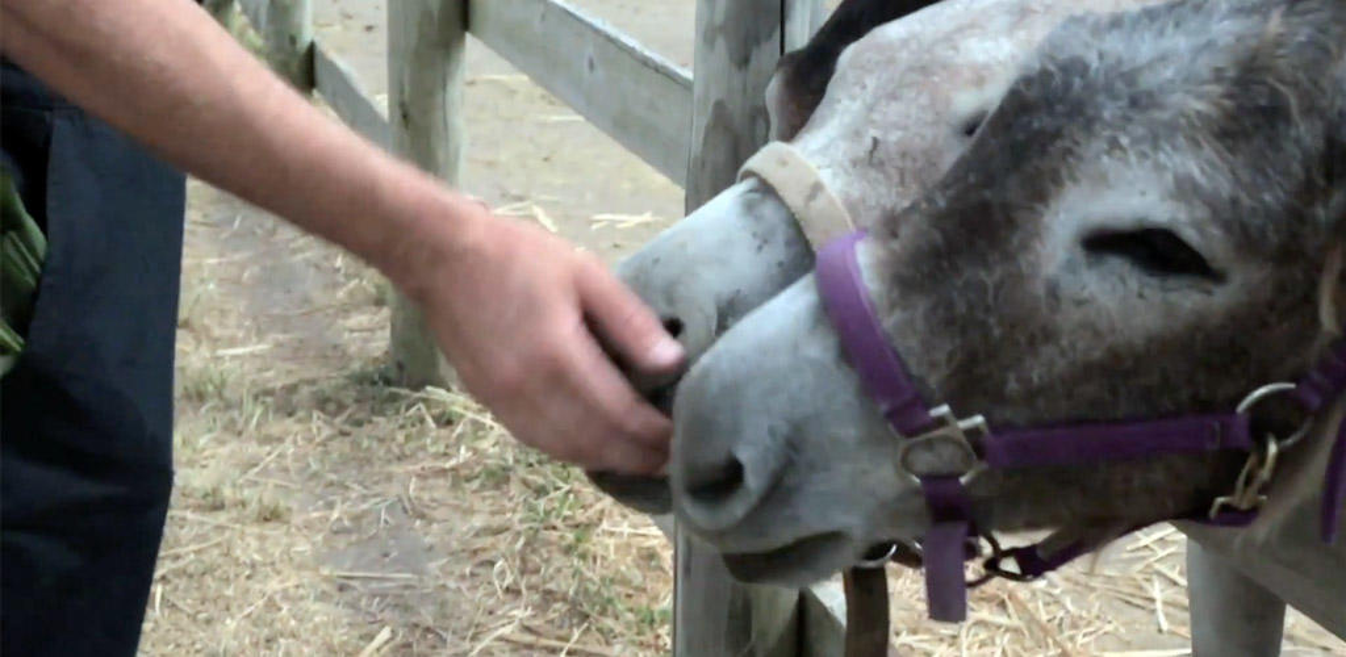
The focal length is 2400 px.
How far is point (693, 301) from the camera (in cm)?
140.2
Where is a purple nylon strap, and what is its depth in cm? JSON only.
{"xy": [1116, 440], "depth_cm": 133.7}
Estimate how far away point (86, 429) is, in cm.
162.1
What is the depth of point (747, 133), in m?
1.830
